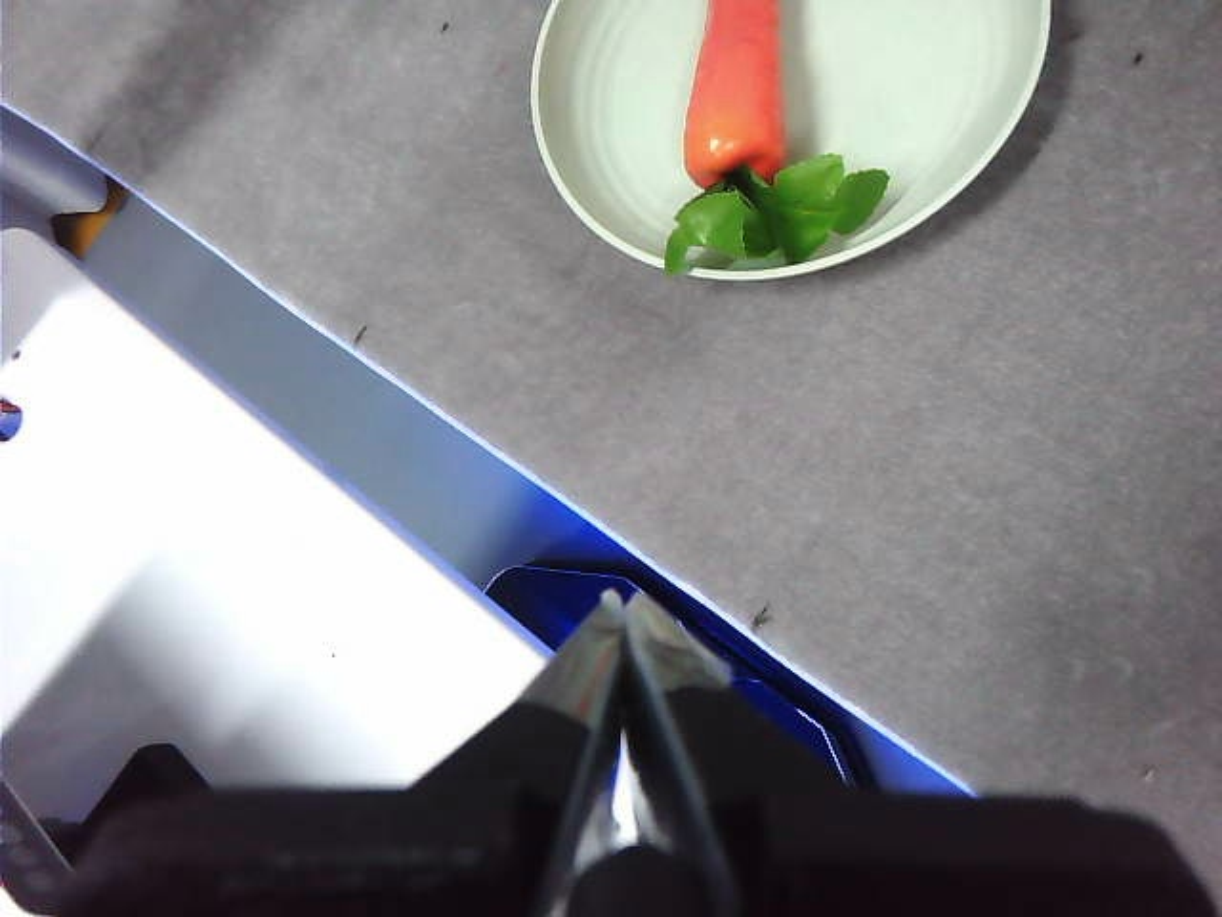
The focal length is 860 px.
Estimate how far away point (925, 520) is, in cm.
30.2
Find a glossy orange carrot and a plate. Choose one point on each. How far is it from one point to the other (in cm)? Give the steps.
Glossy orange carrot: at (736, 119), depth ~ 31.5 cm
Plate: at (913, 86), depth ~ 33.7 cm
Offset in the image plane ~ 7.5 cm
Depth offset = 33.7 - 31.5 = 2.2 cm
Straight-line distance = sqrt(offset in the image plane**2 + depth offset**2) = sqrt(7.5**2 + 2.2**2) = 7.8 cm
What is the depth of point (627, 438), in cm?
34.2
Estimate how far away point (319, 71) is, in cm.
43.3
